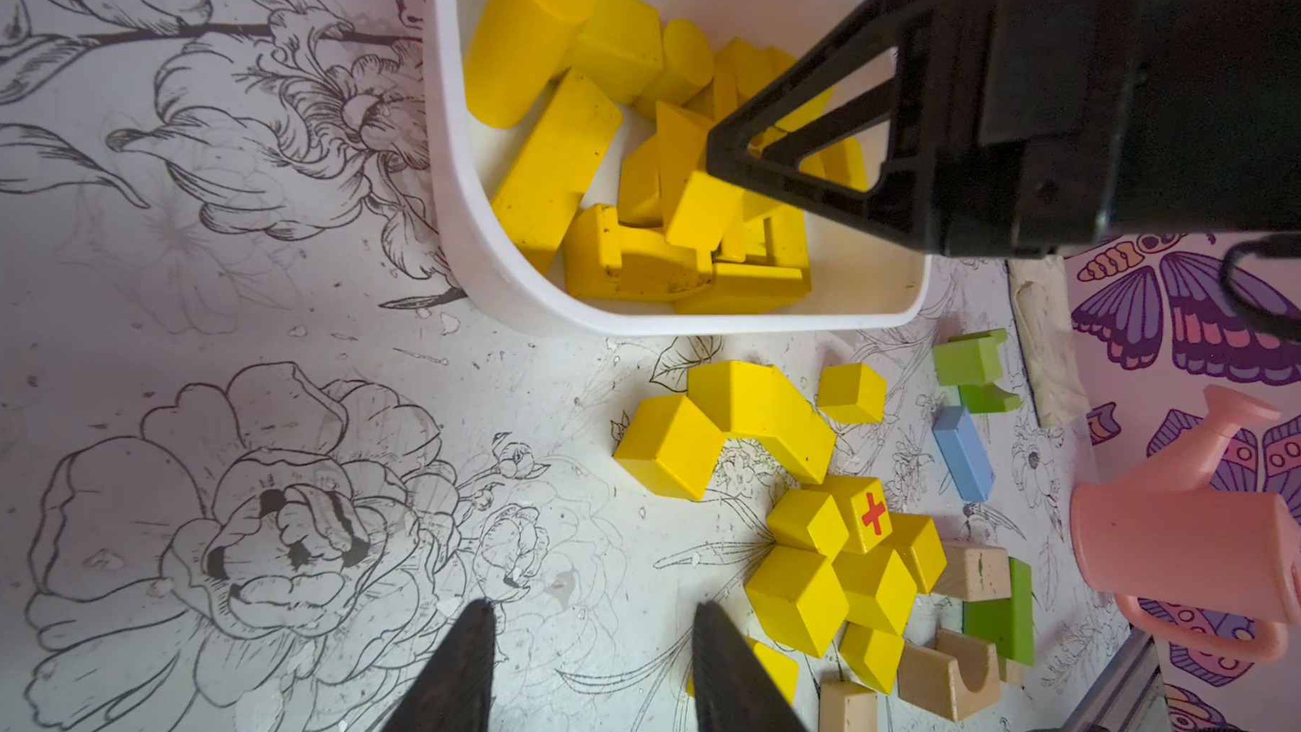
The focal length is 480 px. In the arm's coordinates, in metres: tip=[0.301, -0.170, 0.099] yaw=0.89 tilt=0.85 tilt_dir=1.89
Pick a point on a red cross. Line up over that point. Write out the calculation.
Red cross: pixel (872, 515)
Going straight down, the gripper lands at: (463, 558)
Offset right in the picture: about 0.203 m
Offset up in the picture: about 0.007 m
Picture right, in the arm's axes = (cos(yaw), sin(yaw)) = (cos(0.89), sin(0.89)) = (0.629, 0.777)
Picture up, in the arm's axes = (-sin(yaw), cos(yaw)) = (-0.777, 0.629)
Move = offset right * picture right + offset up * picture up = 0.203 * (0.629, 0.777) + 0.007 * (-0.777, 0.629) = (0.122, 0.162) m
Goal = tip + move = (0.301, -0.170) + (0.122, 0.162) = (0.423, -0.008) m
Distance to move = sqrt(0.122^2 + 0.162^2) = 0.203 m
Lined up before the move (within 0.02 m)? 0.203 >= 0.02, so no
